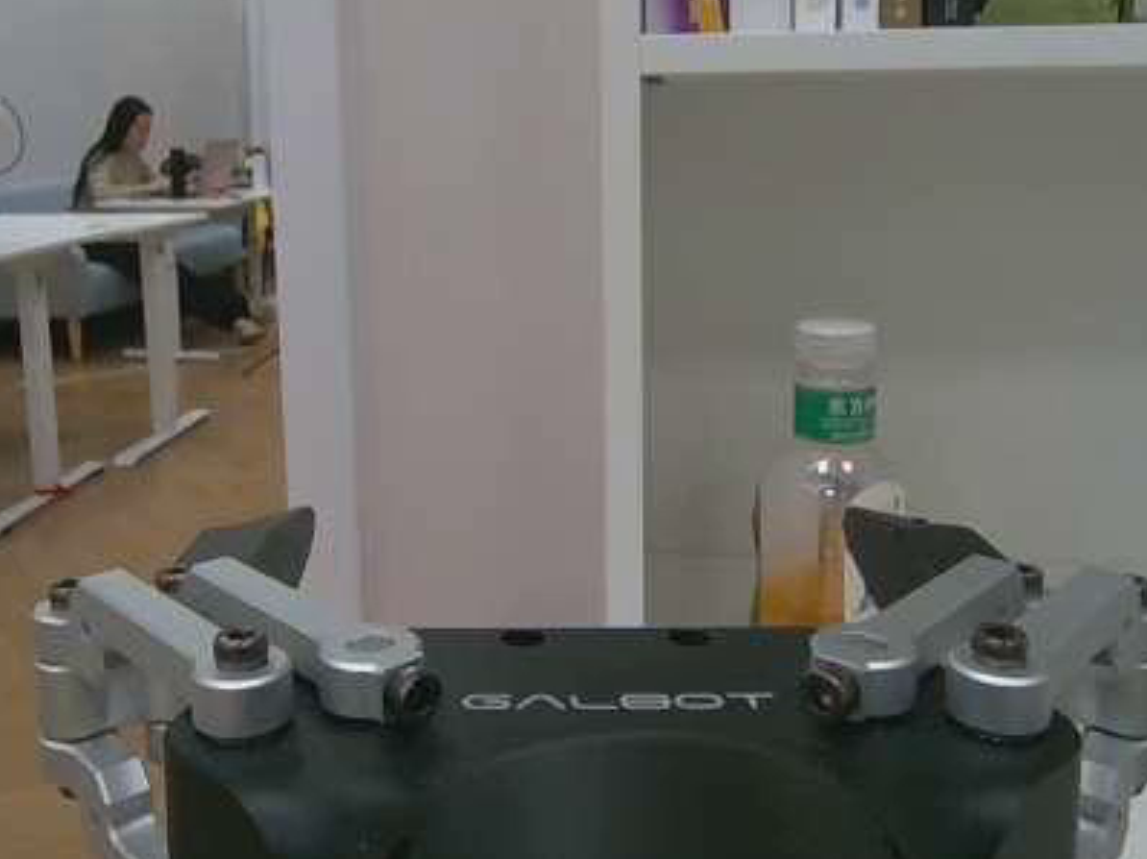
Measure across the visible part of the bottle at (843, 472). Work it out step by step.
Real span: about 5.7 cm
Opposite edges: (768, 472), (886, 472)
Apparent span = 886 - 768 = 118 px
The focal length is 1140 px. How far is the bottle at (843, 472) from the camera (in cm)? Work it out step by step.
Distance from the camera = focal length * real span / apparent span = 1140 * 5.7 / 118 = 55.1 cm
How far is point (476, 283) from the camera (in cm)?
80.2
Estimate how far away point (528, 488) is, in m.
0.82
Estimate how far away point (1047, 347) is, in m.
0.75
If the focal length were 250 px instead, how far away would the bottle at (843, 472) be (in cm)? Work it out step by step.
Distance from the camera = focal length * real span / apparent span = 250 * 5.7 / 118 = 12.1 cm
